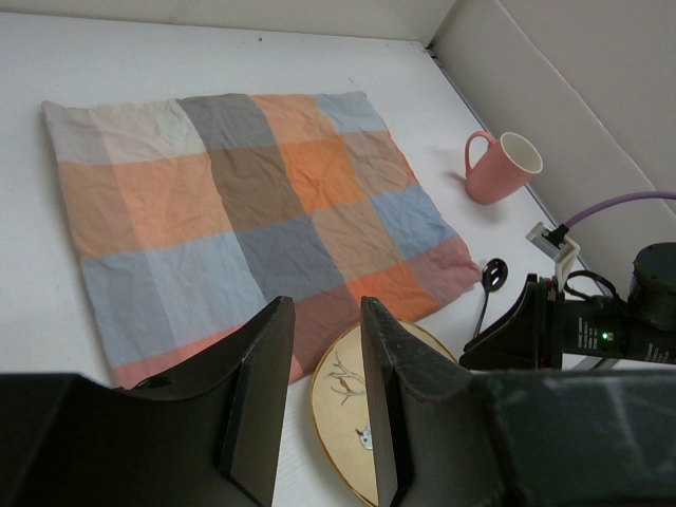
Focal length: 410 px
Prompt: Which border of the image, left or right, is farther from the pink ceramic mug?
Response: left

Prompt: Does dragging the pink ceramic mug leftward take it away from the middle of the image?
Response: no

